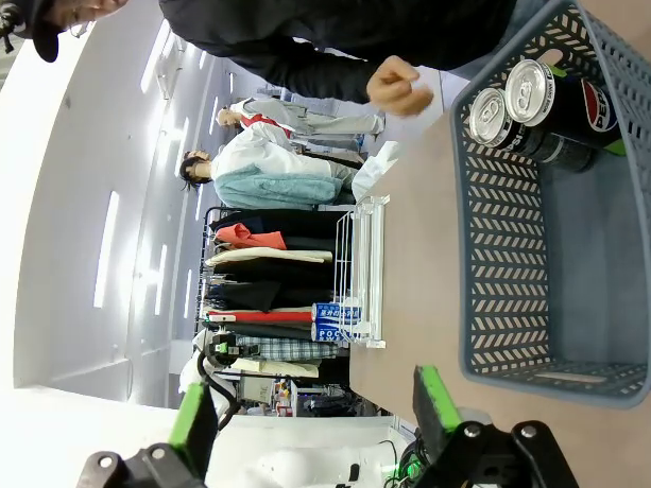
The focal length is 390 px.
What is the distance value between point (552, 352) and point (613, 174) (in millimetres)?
220

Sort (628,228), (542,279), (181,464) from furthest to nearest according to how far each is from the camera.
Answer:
(542,279) > (628,228) > (181,464)

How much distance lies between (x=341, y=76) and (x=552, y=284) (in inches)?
20.41

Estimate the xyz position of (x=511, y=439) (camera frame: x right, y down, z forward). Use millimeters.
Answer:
(52, 54, 89)

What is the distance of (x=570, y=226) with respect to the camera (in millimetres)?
396

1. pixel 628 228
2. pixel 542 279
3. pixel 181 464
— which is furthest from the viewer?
pixel 542 279

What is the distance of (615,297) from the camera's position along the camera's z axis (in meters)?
0.310

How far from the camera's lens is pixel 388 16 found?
1.914ft

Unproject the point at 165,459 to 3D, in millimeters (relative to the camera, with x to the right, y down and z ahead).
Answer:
(-40, 55, 82)

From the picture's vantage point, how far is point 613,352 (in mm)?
306

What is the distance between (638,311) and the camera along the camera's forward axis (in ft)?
0.918

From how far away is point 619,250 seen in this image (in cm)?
31.2

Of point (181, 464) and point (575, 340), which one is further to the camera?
point (575, 340)

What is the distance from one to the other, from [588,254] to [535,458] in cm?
37.5

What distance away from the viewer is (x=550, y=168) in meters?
0.431

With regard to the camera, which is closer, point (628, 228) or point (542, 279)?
point (628, 228)

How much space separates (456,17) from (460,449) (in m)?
0.722

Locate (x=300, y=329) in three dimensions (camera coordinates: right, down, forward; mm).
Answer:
(-91, 307, 1367)

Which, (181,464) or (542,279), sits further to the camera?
(542,279)

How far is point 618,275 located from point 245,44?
70.4 centimetres

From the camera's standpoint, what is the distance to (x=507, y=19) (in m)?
0.605

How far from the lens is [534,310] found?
405 mm

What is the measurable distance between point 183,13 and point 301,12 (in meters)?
0.229
